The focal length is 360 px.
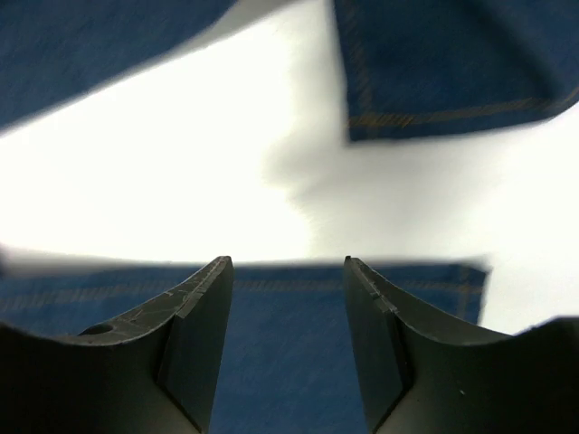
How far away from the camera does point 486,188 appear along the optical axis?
0.20 metres

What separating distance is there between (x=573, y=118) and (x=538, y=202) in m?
0.05

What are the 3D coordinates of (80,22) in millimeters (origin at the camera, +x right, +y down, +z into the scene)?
(-95, -89, 162)

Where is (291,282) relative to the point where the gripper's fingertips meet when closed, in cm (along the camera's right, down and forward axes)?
(0.3, 2.0, 6.9)

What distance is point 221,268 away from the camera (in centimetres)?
12.8

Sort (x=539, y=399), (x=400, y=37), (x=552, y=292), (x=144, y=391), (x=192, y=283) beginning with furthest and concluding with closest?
(x=552, y=292)
(x=400, y=37)
(x=192, y=283)
(x=144, y=391)
(x=539, y=399)

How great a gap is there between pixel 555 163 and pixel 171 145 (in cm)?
21.1

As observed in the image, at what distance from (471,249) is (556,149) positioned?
70 millimetres

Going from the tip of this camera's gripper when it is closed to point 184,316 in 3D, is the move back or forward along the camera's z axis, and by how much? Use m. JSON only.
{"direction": "back", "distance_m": 0.062}

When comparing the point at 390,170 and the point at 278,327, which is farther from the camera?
the point at 278,327

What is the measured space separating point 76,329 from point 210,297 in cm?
16.3

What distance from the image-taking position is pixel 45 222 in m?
0.20

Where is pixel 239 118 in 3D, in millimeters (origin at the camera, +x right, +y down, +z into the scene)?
(-24, -50, 185)

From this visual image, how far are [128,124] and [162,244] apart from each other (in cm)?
7.0

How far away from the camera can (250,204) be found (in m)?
0.20

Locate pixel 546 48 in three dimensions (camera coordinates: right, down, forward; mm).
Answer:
(127, -81, 171)

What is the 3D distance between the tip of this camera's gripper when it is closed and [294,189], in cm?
6.1

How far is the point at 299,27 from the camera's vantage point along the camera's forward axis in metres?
0.17

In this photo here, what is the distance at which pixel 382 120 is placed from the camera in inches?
7.31

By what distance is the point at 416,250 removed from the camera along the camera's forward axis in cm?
21.4

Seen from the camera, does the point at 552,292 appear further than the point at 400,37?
Yes

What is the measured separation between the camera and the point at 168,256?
213 millimetres

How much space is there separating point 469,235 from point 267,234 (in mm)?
121

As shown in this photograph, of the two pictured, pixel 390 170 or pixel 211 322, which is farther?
pixel 390 170

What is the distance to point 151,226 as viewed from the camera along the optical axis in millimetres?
206

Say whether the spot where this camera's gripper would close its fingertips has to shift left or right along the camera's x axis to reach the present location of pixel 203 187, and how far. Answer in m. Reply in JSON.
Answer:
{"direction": "left", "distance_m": 0.046}

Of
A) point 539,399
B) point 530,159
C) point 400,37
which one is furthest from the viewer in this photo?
point 530,159
